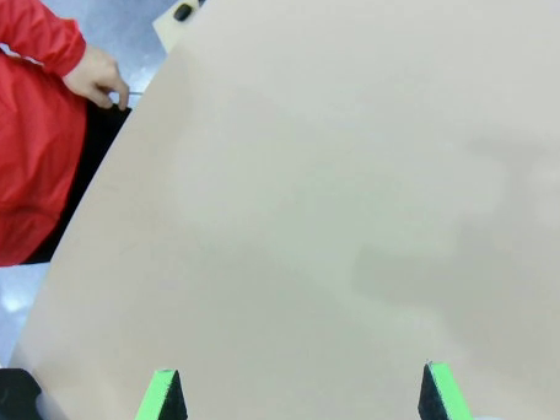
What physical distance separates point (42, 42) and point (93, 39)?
1.430 m

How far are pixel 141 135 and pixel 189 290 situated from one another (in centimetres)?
17.5

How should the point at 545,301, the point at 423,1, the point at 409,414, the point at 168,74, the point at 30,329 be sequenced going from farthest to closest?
the point at 30,329
the point at 168,74
the point at 423,1
the point at 409,414
the point at 545,301

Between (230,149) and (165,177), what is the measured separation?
79mm

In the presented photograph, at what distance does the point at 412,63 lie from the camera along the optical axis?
0.359 meters

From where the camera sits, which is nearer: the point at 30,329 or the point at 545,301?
the point at 545,301

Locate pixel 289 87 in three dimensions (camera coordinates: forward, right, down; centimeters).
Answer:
(40.2, 0.8, -11.2)

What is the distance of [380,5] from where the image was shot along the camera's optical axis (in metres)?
0.375

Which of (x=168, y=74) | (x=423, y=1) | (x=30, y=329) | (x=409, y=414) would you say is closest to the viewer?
(x=409, y=414)

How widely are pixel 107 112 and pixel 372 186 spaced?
0.584m

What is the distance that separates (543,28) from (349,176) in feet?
0.716

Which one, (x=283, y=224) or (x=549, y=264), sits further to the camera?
(x=283, y=224)

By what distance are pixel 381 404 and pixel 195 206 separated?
249 millimetres

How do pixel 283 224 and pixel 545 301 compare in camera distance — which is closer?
pixel 545 301

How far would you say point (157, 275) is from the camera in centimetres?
43.9

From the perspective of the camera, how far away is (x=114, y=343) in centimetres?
45.6

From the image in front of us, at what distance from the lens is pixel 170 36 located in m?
1.339

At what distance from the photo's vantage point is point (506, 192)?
0.320 m

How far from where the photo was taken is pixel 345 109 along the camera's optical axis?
1.242 ft

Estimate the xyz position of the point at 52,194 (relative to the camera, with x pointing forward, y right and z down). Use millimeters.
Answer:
(660, -368, -31)

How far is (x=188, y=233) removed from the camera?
1.405ft

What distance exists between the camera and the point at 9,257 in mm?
674

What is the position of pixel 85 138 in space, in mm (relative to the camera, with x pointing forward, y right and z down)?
(706, -330, -126)
